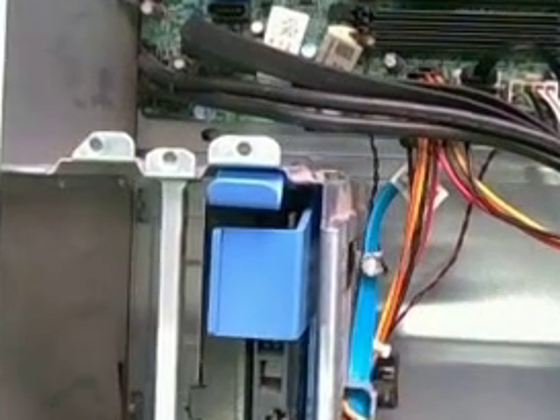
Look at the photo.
The depth gap between the point at (232, 271) and the farther point at (31, 257) is 74 millimeters.
The point at (483, 68) is at a depth of 298 millimeters.
The depth of the point at (167, 414) is 203 millimeters.
